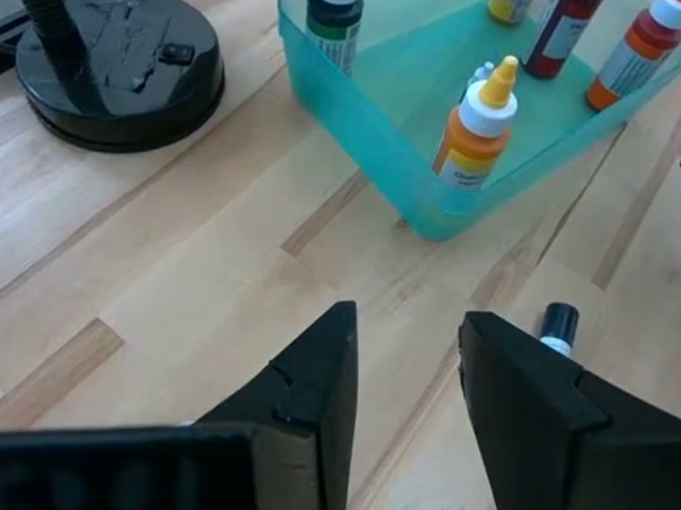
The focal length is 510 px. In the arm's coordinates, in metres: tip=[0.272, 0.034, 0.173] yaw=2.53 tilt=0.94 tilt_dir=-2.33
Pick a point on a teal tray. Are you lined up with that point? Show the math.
Teal tray: pixel (381, 155)
Going straight down, the gripper lands at: (320, 462)
Error right in the picture ~ 0.022 m
Error up in the picture ~ 0.166 m
Picture right, in the arm's axes = (cos(yaw), sin(yaw)) = (cos(2.53), sin(2.53)) = (-0.819, 0.574)
Picture up, in the arm's axes = (-sin(yaw), cos(yaw)) = (-0.574, -0.819)
Move = error right * picture right + error up * picture up = 0.022 * (-0.819, 0.574) + 0.166 * (-0.574, -0.819) = (-0.113, -0.123) m
Goal = tip + move = (0.272, 0.034) + (-0.113, -0.123) = (0.159, -0.089) m
Length of the move = sqrt((-0.113)**2 + (-0.123)**2) = 0.167 m
Lined up (within 0.02 m)? 0.167 >= 0.02, so no
